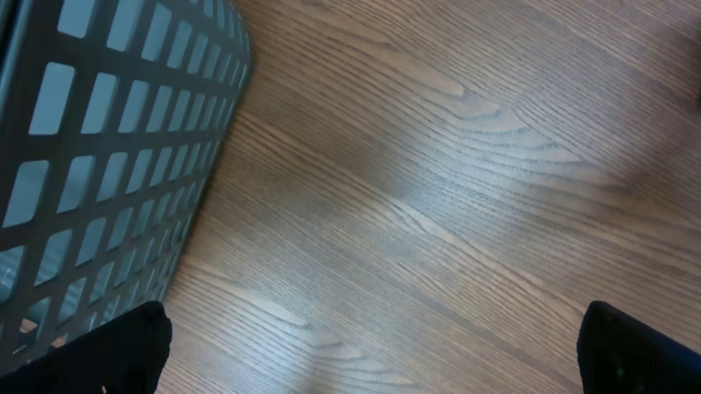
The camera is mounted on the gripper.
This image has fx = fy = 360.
Relative to the camera, the surface at <283, 43> sits at a depth of 34.2 centimeters.
The distance between the lens and the surface at <633, 342> is 7.4 centimeters.
The vector from the surface at <534, 256> to the surface at <321, 288> has a length of 21.7 centimeters.
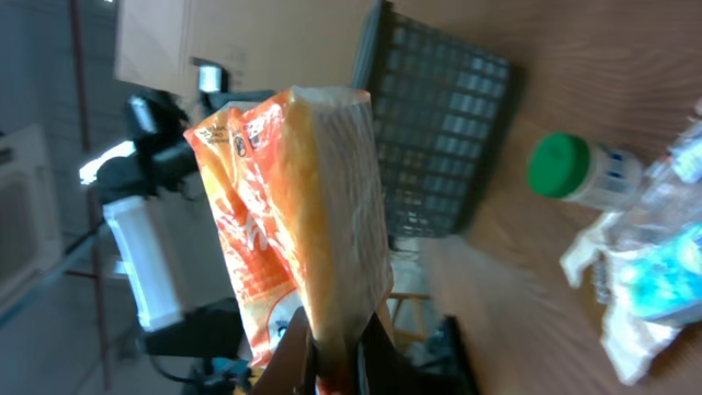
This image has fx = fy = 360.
Relative to the camera, the surface at <671, 167> sits at a depth of 29.7 centimeters.
The distance between the lens and the surface at <524, 79> is 60.7 centimeters.
The vector from the surface at <671, 167> to the surface at <30, 110> has a length of 386.1 centimeters.
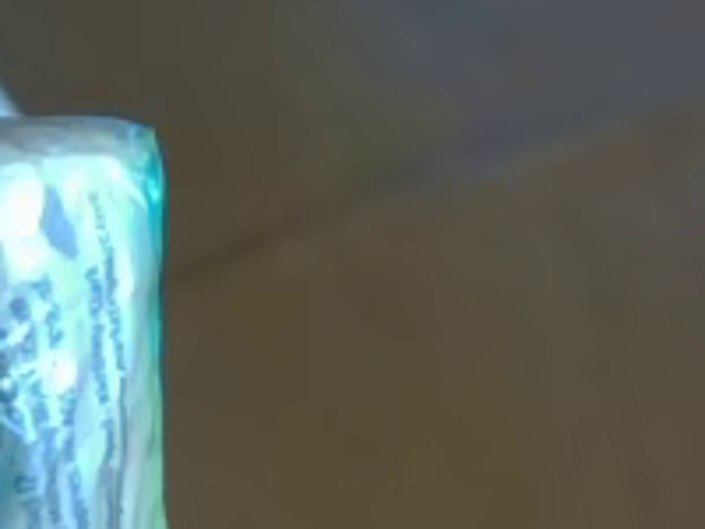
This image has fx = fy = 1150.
Relative to the camera, the surface at <195, 58> sits at a depth of 21.5 centimeters.
The distance between the lens and the surface at <185, 128> is 22.1 centimeters.
The vector from the surface at <435, 280> to the surface at <396, 174> has a length of 2.2 centimeters.
